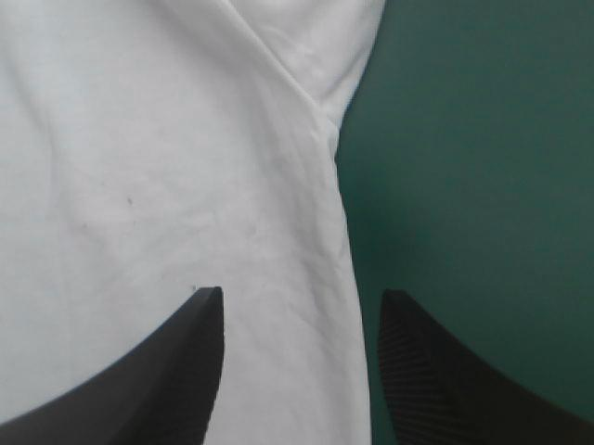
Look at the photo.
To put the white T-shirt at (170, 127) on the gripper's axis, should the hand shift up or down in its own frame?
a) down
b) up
b
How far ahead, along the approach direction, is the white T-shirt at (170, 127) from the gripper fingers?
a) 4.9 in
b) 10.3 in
a
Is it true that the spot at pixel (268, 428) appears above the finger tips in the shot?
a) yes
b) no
b
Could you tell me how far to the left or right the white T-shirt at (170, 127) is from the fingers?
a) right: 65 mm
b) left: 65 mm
b
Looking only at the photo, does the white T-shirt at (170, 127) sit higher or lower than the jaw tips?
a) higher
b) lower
a
